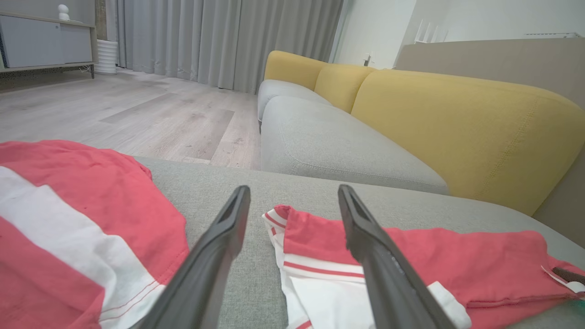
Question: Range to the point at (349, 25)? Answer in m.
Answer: approx. 2.79 m

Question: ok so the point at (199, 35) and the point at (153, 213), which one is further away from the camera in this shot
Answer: the point at (199, 35)

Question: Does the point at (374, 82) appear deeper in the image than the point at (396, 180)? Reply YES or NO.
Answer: YES

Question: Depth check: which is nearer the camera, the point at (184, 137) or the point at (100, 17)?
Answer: the point at (184, 137)

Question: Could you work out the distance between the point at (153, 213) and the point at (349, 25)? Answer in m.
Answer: approx. 3.33 m

